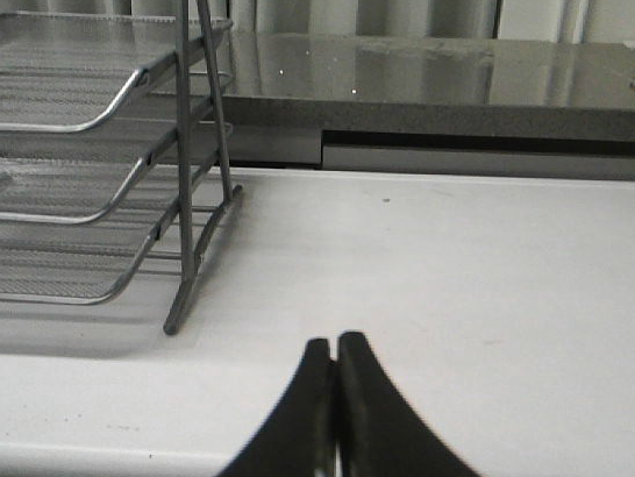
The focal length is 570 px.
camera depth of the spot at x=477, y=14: 1185 millimetres
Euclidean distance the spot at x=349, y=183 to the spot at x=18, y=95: 374 millimetres
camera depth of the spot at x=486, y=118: 698 millimetres
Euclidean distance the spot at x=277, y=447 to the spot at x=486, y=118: 681 millimetres
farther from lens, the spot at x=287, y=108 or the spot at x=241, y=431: The spot at x=287, y=108
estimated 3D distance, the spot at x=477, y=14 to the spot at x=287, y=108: 674 millimetres
